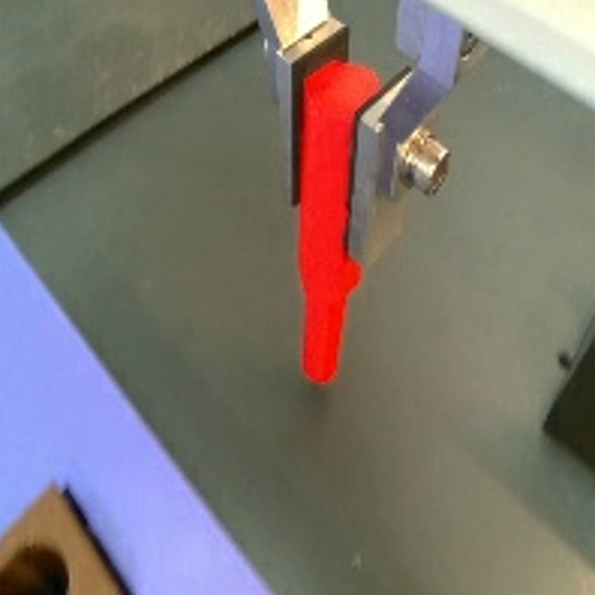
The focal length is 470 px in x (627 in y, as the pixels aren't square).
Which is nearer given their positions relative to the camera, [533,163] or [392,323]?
[392,323]

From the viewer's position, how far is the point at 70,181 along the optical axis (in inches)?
10.86

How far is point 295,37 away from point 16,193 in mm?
213

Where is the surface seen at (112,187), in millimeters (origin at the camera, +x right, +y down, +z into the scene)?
(-106, -47, 273)

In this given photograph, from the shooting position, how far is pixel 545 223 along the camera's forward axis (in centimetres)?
25.1

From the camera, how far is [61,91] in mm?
279

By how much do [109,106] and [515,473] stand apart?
27.1cm

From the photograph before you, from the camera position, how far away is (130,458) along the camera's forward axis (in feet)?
0.442

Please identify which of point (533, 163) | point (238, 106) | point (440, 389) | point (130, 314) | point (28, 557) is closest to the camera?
point (28, 557)

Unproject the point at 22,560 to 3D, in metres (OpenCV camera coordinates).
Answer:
(-0.067, 0.048, 0.116)

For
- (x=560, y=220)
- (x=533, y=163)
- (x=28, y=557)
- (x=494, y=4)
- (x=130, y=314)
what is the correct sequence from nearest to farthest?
1. (x=494, y=4)
2. (x=28, y=557)
3. (x=130, y=314)
4. (x=560, y=220)
5. (x=533, y=163)

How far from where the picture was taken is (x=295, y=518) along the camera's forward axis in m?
0.178

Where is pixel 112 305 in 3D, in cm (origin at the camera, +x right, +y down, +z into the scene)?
(-9.0, 0.3, 23.1)

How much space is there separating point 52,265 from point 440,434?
0.656 ft

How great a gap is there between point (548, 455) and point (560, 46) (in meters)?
0.159

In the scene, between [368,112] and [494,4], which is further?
[368,112]

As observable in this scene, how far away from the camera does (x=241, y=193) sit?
267 mm

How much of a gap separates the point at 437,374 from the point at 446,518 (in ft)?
0.160

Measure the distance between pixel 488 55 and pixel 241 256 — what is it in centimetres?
22.1

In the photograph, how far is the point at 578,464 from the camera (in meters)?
0.185

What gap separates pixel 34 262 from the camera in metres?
0.246

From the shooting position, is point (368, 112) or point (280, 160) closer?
point (368, 112)

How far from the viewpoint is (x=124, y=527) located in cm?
12.5
